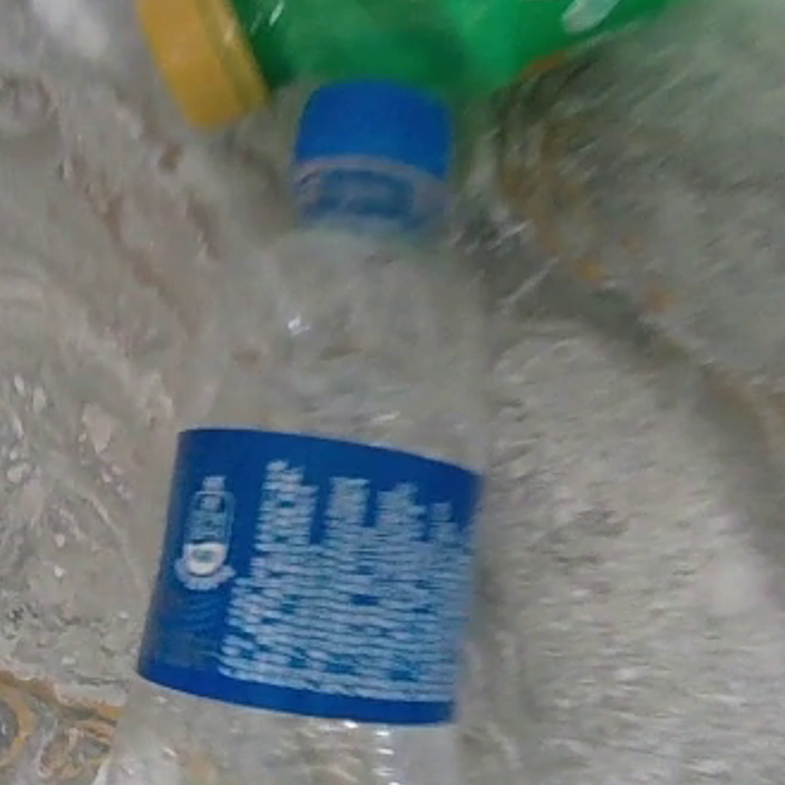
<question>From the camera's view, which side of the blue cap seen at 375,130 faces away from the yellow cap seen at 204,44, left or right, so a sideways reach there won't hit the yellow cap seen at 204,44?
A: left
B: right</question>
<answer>B</answer>
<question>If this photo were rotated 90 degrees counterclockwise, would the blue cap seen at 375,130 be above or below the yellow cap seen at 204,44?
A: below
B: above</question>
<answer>B</answer>
